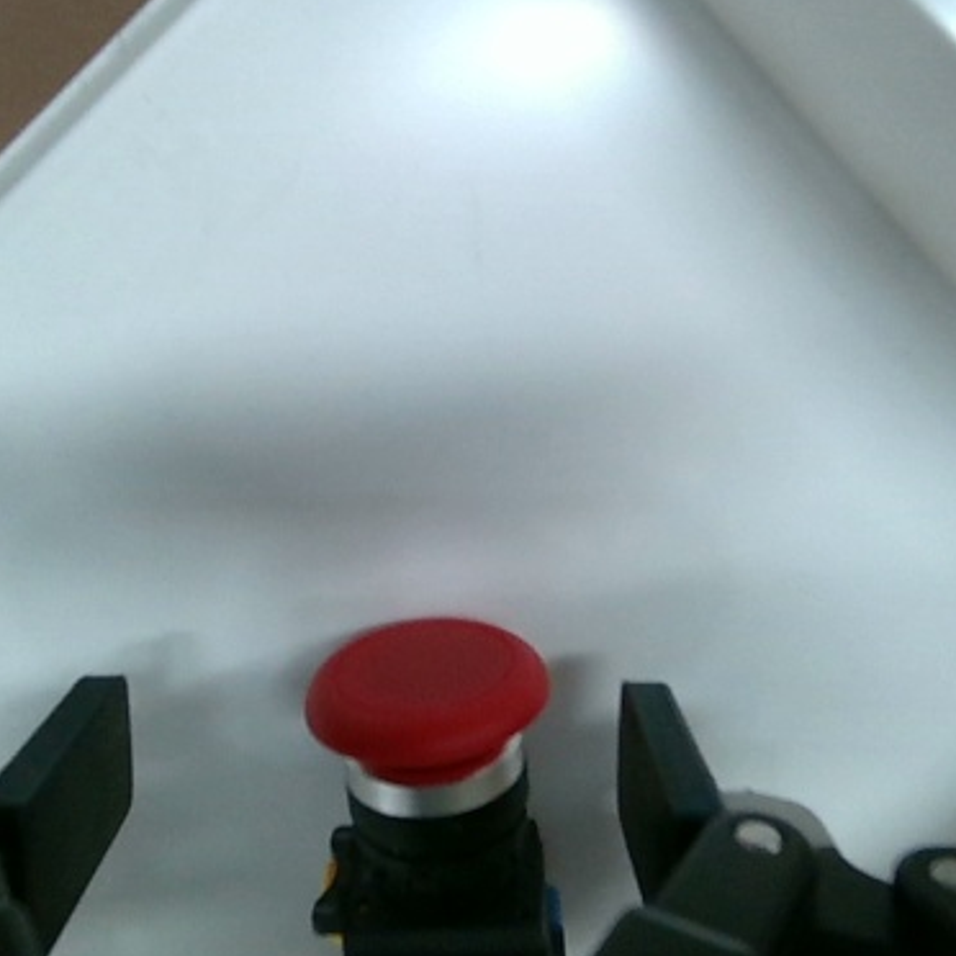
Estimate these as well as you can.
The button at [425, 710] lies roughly 0.007 meters from the fingertips.
